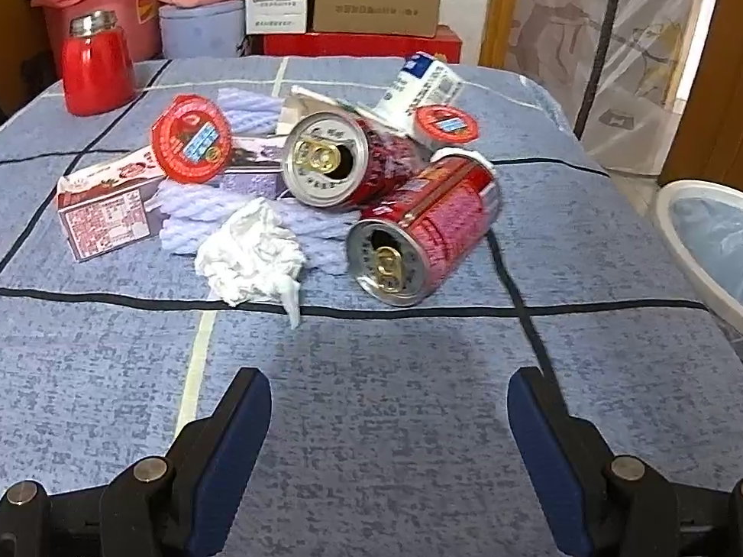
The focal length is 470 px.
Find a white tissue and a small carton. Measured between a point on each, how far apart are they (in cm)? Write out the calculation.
White tissue: at (251, 260), depth ≈ 20.6 cm
Small carton: at (102, 202), depth ≈ 22.7 cm
Gap in the image plane ≈ 10.4 cm
Depth gap = 22.7 - 20.6 = 2.1 cm
Distance = √(gap in the image plane² + depth gap²) = √(10.4² + 2.1²) = 10.6 cm
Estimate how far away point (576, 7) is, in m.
1.206
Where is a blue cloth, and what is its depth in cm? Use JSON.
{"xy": [391, 550], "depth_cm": 13.8}
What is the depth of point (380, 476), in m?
0.161
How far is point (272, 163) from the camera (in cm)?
26.7
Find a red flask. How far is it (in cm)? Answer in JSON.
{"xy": [98, 74], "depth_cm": 38.4}
